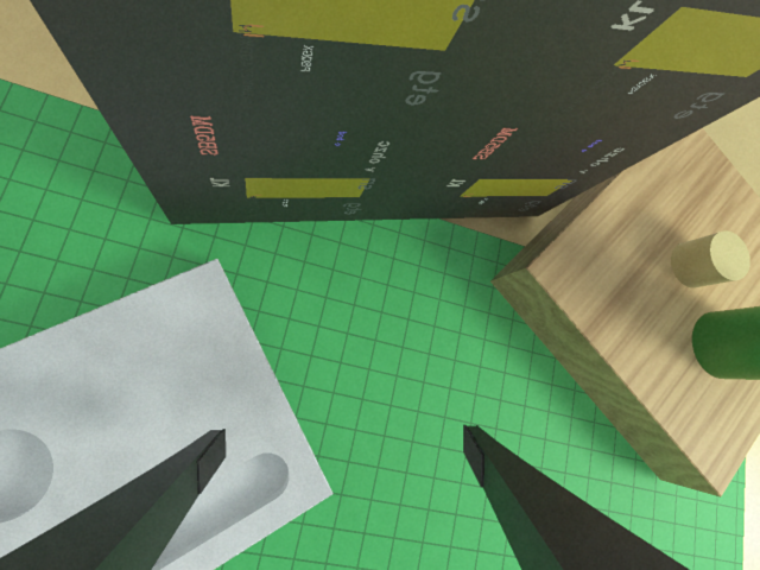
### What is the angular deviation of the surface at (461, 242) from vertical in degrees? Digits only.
90

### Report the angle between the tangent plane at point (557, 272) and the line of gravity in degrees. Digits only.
90

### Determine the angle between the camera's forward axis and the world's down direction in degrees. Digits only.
18

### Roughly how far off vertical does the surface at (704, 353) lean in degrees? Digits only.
0

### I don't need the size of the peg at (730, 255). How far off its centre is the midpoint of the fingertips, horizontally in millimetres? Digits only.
179

